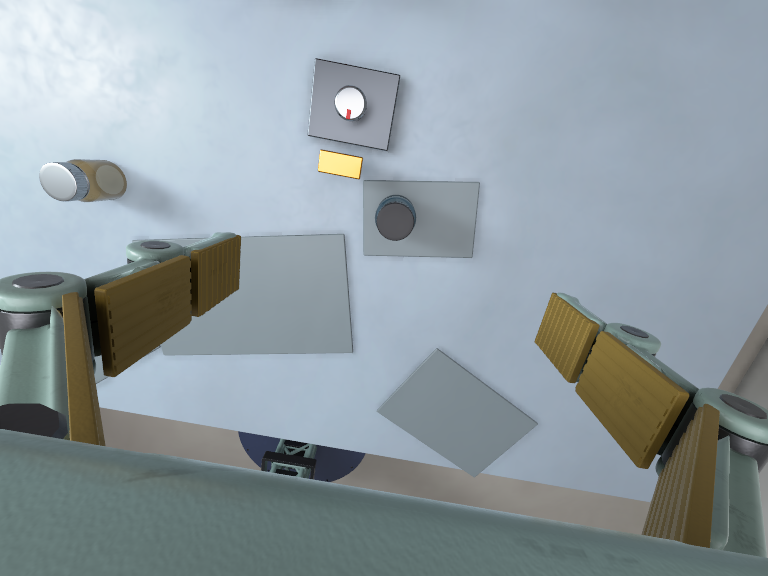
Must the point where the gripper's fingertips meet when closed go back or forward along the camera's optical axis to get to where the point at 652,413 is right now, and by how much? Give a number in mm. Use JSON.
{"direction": "back", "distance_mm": 82}

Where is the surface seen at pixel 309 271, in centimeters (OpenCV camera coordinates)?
(-12.6, -2.8, 58.7)

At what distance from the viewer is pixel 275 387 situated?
2.208ft

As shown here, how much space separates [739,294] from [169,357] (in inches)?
39.72

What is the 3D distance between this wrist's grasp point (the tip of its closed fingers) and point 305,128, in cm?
41.7

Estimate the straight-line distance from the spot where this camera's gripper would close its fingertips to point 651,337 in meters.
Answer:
0.12

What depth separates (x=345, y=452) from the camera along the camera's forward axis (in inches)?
51.39

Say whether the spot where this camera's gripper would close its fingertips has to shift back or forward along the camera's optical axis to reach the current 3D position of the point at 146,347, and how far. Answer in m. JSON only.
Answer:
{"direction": "back", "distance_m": 0.071}

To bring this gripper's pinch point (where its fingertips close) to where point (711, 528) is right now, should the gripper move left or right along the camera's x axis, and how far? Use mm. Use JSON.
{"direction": "right", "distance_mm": 54}

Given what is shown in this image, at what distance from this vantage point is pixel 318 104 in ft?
1.62

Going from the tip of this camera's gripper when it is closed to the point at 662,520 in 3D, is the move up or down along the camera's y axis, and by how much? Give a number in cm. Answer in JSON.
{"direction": "down", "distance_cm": 5.1}

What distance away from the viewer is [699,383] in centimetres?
63.4

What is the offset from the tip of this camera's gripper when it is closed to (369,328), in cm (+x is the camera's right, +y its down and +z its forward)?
(-3.1, 7.2, 42.4)

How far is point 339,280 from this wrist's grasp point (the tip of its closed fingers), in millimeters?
399

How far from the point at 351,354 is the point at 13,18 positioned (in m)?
0.70

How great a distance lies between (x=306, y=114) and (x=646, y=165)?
0.51m

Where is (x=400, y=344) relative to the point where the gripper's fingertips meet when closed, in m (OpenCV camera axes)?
(0.025, 0.102, 0.432)

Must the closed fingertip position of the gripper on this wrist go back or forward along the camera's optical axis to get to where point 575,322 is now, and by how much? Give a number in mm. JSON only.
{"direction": "back", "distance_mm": 31}

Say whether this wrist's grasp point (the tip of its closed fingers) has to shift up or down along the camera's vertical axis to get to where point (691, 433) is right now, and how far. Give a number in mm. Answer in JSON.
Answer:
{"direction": "down", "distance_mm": 39}

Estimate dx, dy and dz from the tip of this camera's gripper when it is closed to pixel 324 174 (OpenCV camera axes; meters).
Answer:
(-0.098, -0.178, 0.340)
